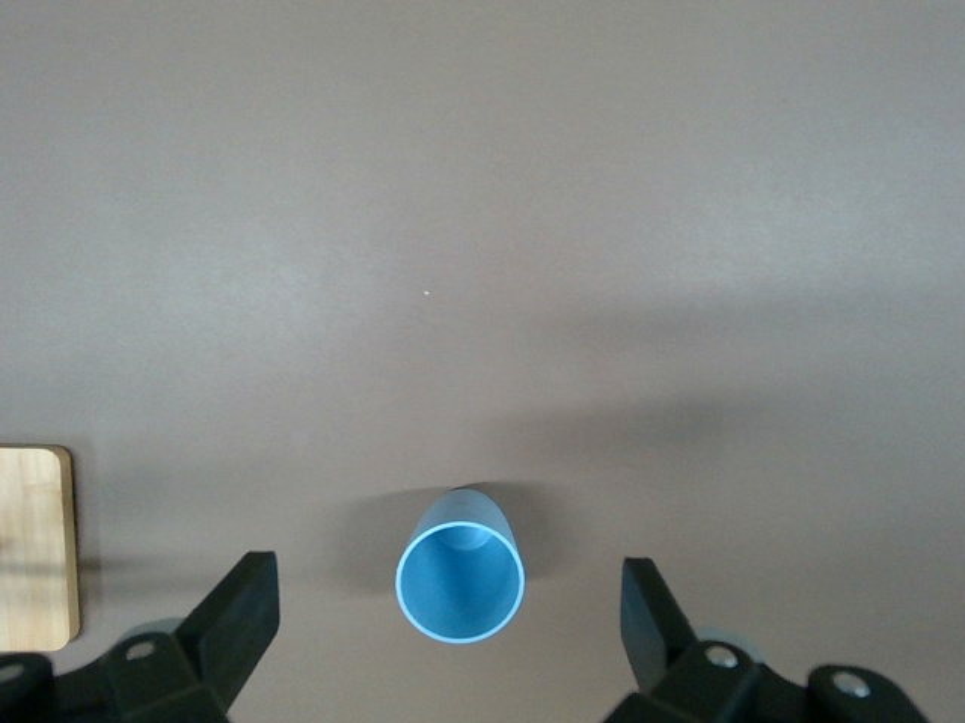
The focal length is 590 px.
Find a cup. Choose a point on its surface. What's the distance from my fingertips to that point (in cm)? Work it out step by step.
Where the fingertips would meet: at (450, 588), depth ~ 16.4 cm
Cup: at (460, 579), depth ~ 43.1 cm
Ahead = object depth - fingertip depth = 43.1 - 16.4 = 26.7 cm
Right of the fingertips ~ -0.9 cm
Down from the fingertips ~ 9.4 cm
Distance = sqrt(ahead**2 + right**2 + down**2) = sqrt(26.7**2 + (-0.9)**2 + 9.4**2) = 28.3 cm
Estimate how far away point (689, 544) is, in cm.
46.9
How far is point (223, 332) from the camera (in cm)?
43.8
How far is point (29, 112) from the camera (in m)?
0.416
